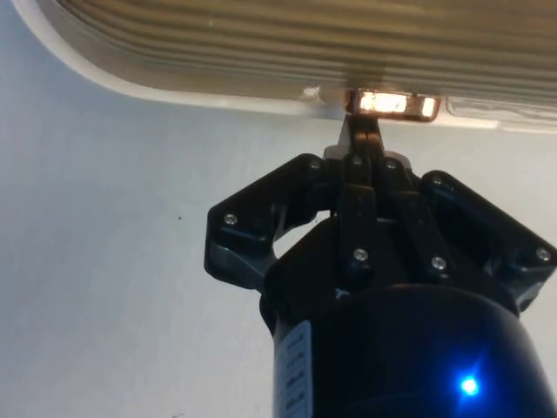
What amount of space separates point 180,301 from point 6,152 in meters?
0.190

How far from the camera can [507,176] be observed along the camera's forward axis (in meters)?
0.465

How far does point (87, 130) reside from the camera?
1.367ft

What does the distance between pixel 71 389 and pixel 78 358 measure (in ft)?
0.123

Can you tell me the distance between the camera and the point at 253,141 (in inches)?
16.99

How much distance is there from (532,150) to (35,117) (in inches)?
16.03

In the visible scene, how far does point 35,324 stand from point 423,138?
1.242ft

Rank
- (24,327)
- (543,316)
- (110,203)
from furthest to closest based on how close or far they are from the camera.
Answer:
(543,316) → (24,327) → (110,203)

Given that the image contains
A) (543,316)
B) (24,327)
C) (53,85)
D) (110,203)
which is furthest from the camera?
(543,316)

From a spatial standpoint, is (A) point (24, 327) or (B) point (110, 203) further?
(A) point (24, 327)

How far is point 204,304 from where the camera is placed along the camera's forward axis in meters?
0.488

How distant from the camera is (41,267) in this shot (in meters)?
0.460

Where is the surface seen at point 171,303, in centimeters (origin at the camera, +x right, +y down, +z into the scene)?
(-9.9, 7.8, 48.5)

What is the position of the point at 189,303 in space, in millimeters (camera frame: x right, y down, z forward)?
(-83, 78, 487)

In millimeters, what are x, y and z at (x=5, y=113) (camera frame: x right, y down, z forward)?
(-209, -80, 407)

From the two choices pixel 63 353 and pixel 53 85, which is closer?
pixel 53 85

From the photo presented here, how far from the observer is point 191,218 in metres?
0.453

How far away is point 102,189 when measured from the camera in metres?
0.437

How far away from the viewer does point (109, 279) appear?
0.470m

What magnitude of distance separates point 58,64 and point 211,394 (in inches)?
13.13

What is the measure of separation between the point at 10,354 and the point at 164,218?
199 mm

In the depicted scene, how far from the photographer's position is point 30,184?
1.410ft

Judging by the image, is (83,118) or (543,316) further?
(543,316)
